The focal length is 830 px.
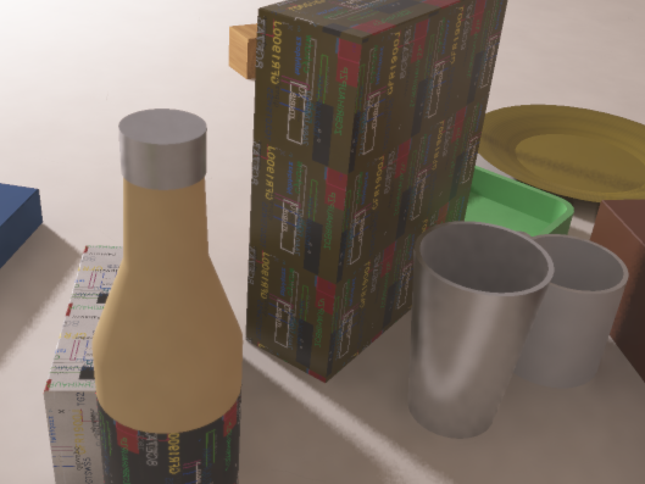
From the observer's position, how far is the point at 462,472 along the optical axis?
47.0 cm

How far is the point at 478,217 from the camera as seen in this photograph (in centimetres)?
72.2

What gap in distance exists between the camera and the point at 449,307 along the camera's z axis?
1.437 feet

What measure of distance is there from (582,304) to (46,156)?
1.638 ft

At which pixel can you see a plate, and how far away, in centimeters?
(588, 154), 85.3 centimeters

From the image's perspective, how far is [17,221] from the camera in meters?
0.619

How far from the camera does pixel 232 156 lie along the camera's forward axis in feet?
2.599

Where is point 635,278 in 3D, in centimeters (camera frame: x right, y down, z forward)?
(21.1, 2.5, 55.8)

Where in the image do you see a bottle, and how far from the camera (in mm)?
[167,351], 305 mm

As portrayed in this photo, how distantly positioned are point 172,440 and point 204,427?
0.52 inches

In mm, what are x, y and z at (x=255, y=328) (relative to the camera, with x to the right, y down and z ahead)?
(-44, 57, 544)

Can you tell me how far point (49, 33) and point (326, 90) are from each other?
733mm

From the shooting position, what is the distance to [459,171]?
0.579 metres

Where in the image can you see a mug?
[572, 313]

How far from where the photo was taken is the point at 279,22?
434mm

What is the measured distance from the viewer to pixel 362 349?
55.4 cm

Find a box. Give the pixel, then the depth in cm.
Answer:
[361, 150], 45.0 cm
